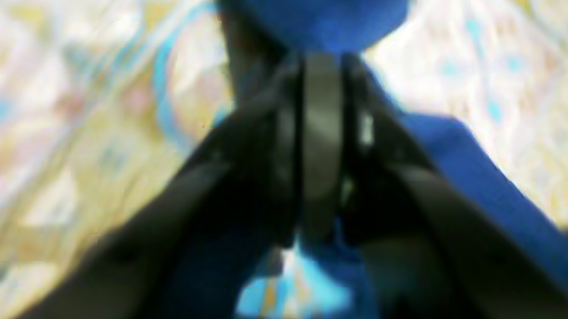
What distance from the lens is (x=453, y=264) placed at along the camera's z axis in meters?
0.063

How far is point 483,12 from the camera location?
0.792ft

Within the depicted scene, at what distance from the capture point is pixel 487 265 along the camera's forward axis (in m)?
0.063

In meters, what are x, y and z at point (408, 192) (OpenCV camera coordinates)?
(0.021, 0.006, 0.077)

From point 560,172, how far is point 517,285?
0.714 feet

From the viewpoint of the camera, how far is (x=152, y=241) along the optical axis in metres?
0.070

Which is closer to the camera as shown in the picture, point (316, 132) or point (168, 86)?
point (316, 132)

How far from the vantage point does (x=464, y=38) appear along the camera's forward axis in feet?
0.777

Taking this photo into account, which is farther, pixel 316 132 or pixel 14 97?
pixel 14 97

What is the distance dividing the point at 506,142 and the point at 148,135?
180 mm

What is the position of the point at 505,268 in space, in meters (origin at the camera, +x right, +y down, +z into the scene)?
(0.031, 0.015, 0.062)

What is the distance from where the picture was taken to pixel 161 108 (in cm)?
19.8

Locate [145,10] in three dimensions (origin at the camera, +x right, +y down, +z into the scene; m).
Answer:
(-0.061, -0.067, 0.201)

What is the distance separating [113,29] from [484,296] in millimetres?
186

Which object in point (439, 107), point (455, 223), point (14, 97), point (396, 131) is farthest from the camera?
point (439, 107)

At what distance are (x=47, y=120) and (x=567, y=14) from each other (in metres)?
0.284

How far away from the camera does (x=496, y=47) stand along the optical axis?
0.241 m

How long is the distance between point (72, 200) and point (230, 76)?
81mm

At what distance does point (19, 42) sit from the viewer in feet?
0.619

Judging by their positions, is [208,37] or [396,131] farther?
[208,37]

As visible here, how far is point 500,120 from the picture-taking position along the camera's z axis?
0.235 metres

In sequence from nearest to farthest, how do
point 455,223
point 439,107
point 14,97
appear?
point 455,223 < point 14,97 < point 439,107

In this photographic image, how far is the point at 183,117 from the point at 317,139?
0.383ft
